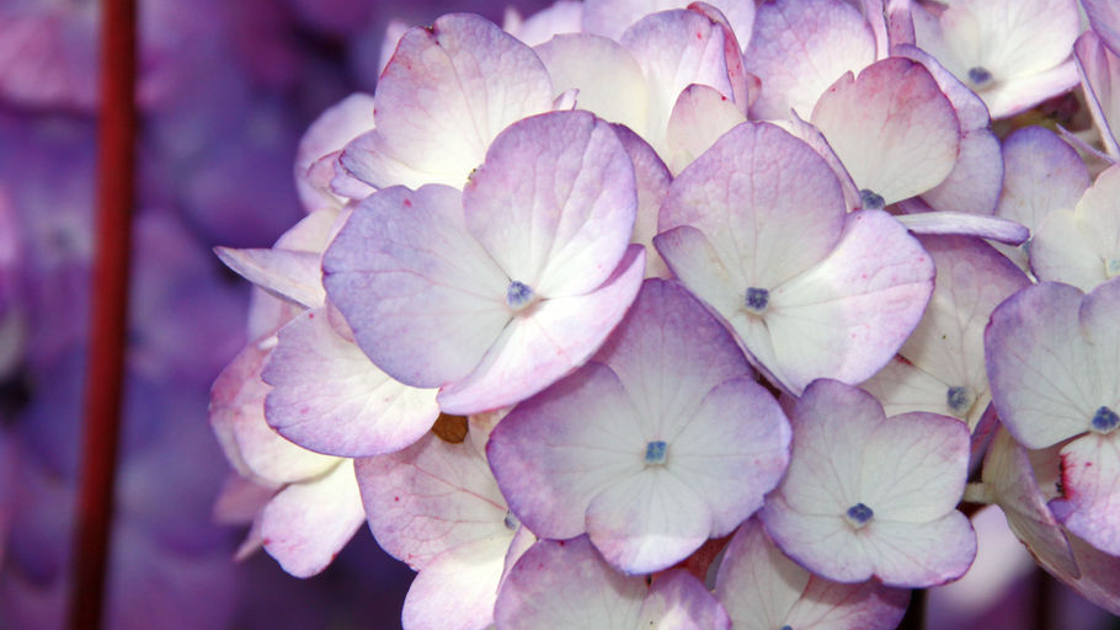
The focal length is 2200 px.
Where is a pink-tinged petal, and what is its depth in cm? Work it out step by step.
Position in the image: (446, 102)
Opposite edges: (335, 187), (520, 43)
Apparent size = √((520 - 335)² + (187 - 43)²) = 234 px
Real size ≈ 3.0 cm
Depth = focal length × real size / apparent size = 2200 × 3.0 / 234 = 28.2 cm
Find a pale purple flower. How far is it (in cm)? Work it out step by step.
Position in the image: (495, 267)
Opposite edges: (362, 347), (634, 179)
Apparent size = √((634 - 362)² + (347 - 179)²) = 320 px
Real size ≈ 3.9 cm
Depth = focal length × real size / apparent size = 2200 × 3.9 / 320 = 26.8 cm
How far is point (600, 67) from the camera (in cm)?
28.7
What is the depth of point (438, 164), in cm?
28.3
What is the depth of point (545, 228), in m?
0.272
